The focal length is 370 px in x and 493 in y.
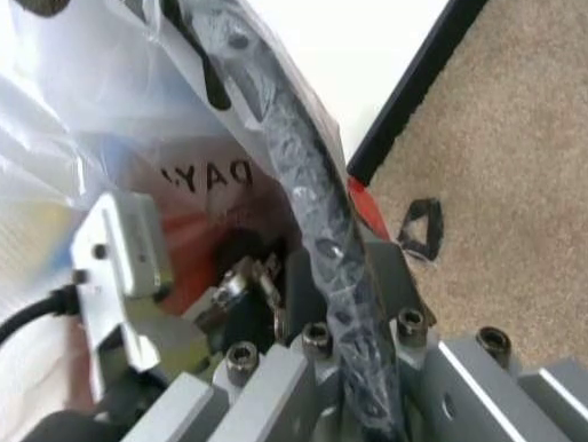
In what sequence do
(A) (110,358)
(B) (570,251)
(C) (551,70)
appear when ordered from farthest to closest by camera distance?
(C) (551,70)
(B) (570,251)
(A) (110,358)

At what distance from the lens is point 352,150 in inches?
20.66

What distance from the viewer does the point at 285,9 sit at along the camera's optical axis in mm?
402

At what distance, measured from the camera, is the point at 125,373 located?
0.147m

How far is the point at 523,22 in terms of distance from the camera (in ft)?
1.533

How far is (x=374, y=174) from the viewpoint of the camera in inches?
21.74

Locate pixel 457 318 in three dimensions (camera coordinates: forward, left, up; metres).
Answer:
(0.420, -0.187, -0.084)

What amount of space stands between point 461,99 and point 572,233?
0.191 metres

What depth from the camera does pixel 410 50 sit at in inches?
19.49

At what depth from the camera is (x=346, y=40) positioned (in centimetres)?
44.8

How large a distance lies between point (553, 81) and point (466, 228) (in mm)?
157

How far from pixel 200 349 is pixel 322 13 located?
0.345 m

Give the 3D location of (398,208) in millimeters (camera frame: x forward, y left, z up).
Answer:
(512, -145, 12)

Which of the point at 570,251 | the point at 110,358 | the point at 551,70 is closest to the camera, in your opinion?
the point at 110,358

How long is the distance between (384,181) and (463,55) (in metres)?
0.166

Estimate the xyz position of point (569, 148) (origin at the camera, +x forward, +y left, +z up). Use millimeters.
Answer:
(393, -295, 58)

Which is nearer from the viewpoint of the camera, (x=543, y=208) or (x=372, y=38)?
(x=543, y=208)

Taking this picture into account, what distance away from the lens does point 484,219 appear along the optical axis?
1.415 ft

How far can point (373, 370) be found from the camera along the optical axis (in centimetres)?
8.4

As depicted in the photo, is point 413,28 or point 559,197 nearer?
point 559,197

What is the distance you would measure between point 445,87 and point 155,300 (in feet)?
1.543

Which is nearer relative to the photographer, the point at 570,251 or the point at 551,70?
the point at 570,251

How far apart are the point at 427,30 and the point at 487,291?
265 millimetres
